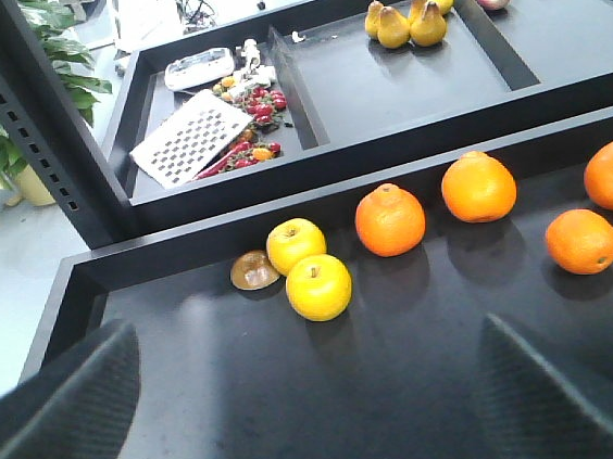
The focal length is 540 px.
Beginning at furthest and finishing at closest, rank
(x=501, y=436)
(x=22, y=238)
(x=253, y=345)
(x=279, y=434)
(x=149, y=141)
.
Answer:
1. (x=22, y=238)
2. (x=149, y=141)
3. (x=253, y=345)
4. (x=279, y=434)
5. (x=501, y=436)

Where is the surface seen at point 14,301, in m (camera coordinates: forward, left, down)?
(1.908, 1.021, 0.251)

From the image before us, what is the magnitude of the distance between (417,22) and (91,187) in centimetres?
77.0

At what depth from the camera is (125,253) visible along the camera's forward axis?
78.8cm

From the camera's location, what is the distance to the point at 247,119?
1.028m

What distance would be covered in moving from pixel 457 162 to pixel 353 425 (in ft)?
1.232

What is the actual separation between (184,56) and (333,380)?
1063 millimetres

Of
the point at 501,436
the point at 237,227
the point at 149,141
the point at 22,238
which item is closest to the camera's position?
the point at 501,436

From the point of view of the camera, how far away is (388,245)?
2.322 ft

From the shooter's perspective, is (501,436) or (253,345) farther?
(253,345)

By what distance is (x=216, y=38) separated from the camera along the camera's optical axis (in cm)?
138.9

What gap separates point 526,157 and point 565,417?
757 mm

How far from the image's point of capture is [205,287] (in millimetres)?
787

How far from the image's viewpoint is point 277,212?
780 millimetres

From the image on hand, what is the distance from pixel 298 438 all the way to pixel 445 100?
69.0cm

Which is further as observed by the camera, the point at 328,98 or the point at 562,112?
the point at 328,98

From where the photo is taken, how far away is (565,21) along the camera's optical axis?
112.1 centimetres

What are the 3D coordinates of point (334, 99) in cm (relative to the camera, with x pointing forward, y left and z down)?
(111.7, -5.6, -27.1)

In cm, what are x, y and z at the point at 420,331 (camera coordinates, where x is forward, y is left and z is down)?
(64.3, -13.4, 12.2)

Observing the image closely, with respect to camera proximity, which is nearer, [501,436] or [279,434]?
[501,436]

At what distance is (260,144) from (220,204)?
185 millimetres

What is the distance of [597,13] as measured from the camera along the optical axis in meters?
1.112

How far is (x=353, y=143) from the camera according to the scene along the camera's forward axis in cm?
84.7
